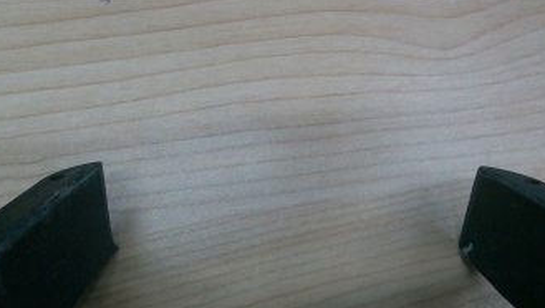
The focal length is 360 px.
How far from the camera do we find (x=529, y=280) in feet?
0.23

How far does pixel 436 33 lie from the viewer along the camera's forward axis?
13.1cm

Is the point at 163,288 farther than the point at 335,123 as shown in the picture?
No

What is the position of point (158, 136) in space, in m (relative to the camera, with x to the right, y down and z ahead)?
(-0.034, -0.005, 0.107)

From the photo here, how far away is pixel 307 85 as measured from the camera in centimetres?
11.8

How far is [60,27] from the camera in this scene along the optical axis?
4.87 inches

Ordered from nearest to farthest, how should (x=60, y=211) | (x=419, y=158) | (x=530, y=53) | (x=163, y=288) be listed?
(x=60, y=211) < (x=163, y=288) < (x=419, y=158) < (x=530, y=53)

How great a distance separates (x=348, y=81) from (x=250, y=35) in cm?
3.8

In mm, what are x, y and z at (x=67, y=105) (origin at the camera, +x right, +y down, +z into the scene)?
(-65, -15, 110)

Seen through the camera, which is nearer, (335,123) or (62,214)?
(62,214)

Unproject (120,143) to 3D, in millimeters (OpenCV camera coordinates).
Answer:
(-46, -3, 105)

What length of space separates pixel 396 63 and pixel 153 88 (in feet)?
0.27

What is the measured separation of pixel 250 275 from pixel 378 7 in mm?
106

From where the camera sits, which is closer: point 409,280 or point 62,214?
point 62,214

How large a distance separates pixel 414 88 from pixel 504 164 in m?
0.04

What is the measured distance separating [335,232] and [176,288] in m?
0.04

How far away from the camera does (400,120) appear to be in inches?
4.49

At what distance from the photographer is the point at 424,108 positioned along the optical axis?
117 millimetres

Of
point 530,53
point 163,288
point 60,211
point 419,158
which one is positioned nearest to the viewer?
point 60,211

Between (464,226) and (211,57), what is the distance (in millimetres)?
90

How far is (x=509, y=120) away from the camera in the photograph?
117mm

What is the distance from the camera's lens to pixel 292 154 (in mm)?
106

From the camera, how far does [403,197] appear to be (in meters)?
0.10
